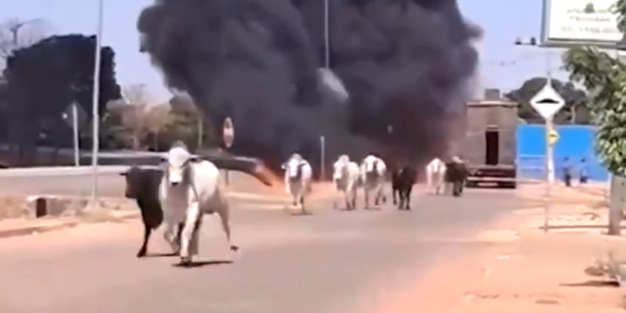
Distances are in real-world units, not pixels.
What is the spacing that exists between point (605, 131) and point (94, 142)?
2874 centimetres

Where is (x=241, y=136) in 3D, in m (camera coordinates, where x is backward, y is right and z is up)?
(-63.81, -3.39, 0.96)

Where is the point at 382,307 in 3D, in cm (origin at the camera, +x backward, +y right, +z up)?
(-1309, 68, -147)

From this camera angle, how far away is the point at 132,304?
41.1 feet

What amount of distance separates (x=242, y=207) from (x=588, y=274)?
82.5ft

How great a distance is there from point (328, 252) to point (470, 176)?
138ft

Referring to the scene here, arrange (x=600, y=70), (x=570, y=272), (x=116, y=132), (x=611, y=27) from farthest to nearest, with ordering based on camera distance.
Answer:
1. (x=116, y=132)
2. (x=611, y=27)
3. (x=570, y=272)
4. (x=600, y=70)

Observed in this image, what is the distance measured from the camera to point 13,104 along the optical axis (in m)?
56.5

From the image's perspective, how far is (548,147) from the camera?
26703mm

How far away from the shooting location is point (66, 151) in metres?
52.2

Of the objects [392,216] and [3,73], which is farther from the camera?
[3,73]

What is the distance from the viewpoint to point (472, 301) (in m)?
13.6

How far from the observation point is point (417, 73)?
67938mm

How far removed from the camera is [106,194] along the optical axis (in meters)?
41.7

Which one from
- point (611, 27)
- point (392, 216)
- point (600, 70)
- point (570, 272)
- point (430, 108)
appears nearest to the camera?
point (600, 70)

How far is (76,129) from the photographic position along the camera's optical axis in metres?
42.8

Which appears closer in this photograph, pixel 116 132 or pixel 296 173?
pixel 296 173

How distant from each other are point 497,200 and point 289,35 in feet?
75.5

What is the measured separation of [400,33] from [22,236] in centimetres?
4531

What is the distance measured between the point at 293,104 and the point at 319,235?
135 feet

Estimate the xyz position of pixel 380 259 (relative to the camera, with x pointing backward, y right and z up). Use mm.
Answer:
(-19359, 968, -1480)

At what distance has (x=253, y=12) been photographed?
67250 millimetres

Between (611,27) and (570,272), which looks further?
(611,27)
